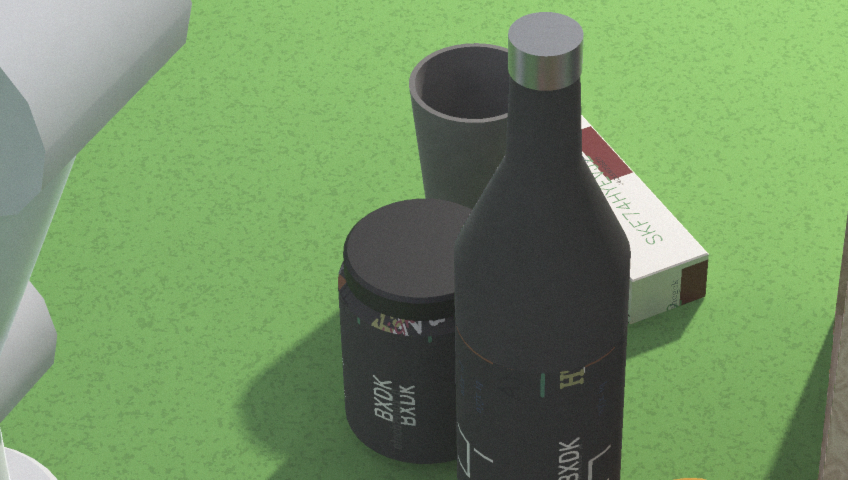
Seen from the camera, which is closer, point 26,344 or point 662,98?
point 26,344

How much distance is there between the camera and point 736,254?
1.308 meters

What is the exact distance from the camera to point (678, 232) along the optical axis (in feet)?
4.182

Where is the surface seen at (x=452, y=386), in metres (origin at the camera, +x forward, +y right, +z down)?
(1.154, 0.014, 0.070)

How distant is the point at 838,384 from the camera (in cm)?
87.0

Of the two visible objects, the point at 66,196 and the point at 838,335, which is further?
the point at 66,196

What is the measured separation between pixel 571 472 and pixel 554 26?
21.9 cm

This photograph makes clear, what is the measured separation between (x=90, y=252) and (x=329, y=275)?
134mm

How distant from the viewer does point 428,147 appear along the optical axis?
124.9cm

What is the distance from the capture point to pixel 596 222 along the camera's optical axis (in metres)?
1.002

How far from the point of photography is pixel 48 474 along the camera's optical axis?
114.7cm

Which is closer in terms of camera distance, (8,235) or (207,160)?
(8,235)

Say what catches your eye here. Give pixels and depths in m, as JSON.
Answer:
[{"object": "bottle", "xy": [541, 286], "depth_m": 0.999}]

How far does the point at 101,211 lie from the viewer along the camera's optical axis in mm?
1347

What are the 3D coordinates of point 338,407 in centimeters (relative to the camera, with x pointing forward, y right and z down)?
(122.5, -4.4, 8.5)

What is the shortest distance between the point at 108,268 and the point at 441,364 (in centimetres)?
25.0

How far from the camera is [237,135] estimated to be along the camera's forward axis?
139.6cm

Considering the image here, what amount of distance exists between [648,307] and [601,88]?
0.662 feet
